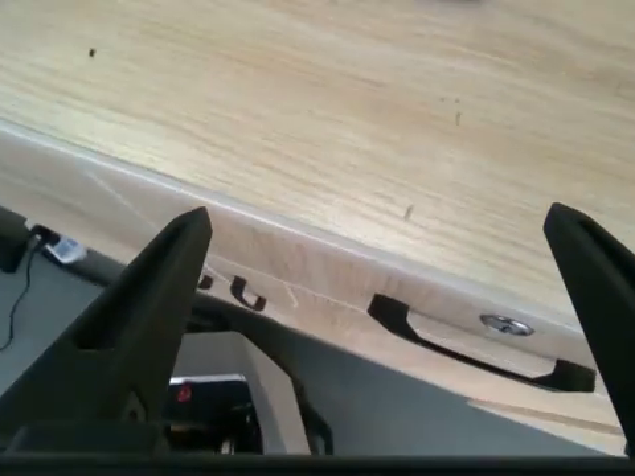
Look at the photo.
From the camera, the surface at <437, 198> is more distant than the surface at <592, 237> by 10.4 centimeters.
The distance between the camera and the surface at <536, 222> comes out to 20.7 centimeters.
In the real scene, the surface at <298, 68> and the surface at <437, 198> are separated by 9.7 centimeters, point to point.
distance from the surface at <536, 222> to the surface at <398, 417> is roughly 92.7 centimeters
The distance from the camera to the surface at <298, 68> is 22.0 centimeters.
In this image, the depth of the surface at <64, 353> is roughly 7.5 centimeters.
